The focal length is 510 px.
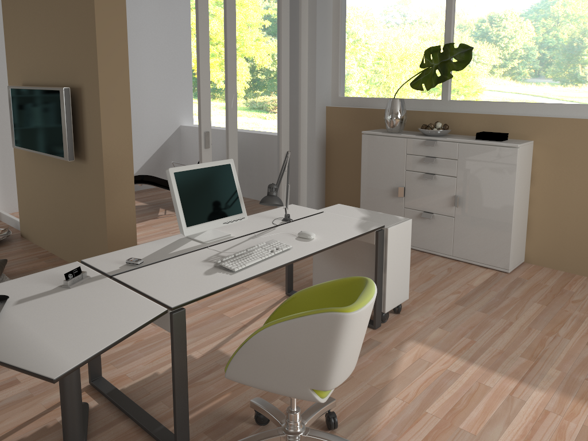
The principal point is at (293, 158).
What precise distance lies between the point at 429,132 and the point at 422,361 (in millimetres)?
2266

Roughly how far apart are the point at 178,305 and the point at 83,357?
455mm

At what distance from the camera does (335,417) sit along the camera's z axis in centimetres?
234

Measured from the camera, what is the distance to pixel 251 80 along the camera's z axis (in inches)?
199

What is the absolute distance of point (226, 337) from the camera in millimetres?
3180

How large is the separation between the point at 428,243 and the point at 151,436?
10.2ft

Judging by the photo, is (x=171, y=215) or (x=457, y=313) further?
(x=171, y=215)

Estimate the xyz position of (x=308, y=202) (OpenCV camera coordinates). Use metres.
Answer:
(0.17, 0.53, 5.93)

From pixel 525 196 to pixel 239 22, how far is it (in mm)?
3032

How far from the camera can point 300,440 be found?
2.07 metres

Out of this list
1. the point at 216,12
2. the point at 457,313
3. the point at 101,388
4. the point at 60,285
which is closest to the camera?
the point at 60,285

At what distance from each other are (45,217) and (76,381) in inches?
121

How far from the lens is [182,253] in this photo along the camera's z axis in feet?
8.80

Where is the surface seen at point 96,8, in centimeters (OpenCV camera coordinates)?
(-144, -108, 368)

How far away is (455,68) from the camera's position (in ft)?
14.6

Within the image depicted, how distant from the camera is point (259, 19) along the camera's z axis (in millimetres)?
5038

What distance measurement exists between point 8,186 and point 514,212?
5142 mm

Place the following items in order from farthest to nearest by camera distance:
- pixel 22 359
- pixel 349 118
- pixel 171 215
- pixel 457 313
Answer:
pixel 171 215 > pixel 349 118 > pixel 457 313 > pixel 22 359

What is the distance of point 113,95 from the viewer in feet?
12.6

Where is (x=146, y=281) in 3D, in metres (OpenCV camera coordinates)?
(-0.67, 0.56, 2.32)

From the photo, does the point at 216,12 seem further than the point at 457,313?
Yes

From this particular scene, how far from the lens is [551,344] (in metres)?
3.12

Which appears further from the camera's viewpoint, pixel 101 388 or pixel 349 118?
pixel 349 118
